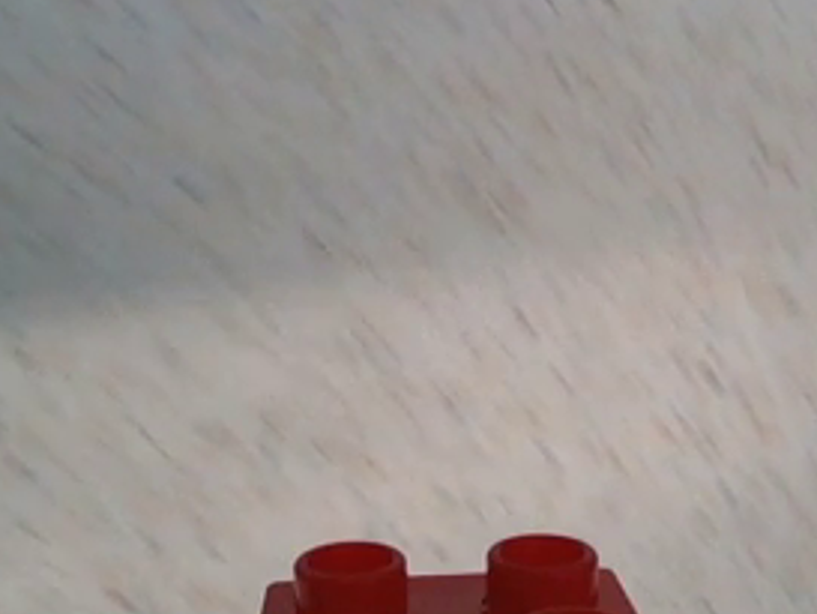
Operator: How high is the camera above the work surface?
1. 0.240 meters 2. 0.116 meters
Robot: 1
